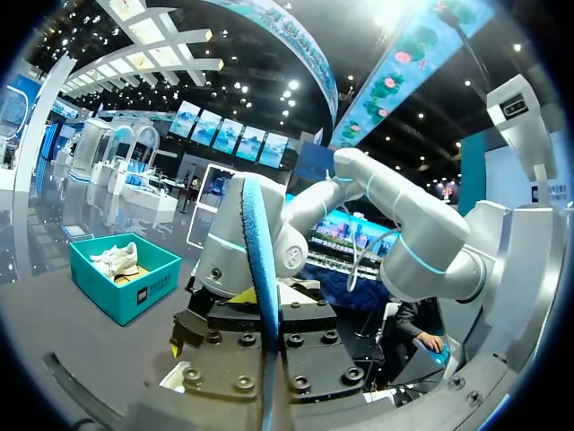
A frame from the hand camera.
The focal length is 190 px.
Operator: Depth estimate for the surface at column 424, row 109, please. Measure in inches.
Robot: 116.4
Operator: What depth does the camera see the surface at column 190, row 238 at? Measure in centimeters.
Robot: 414.7
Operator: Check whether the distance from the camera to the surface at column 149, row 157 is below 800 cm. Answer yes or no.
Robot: yes
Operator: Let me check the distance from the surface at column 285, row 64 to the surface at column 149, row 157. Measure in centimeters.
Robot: 497.9
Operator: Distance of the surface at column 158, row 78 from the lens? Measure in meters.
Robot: 4.382
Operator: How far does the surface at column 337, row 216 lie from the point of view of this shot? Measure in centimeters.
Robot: 243.2
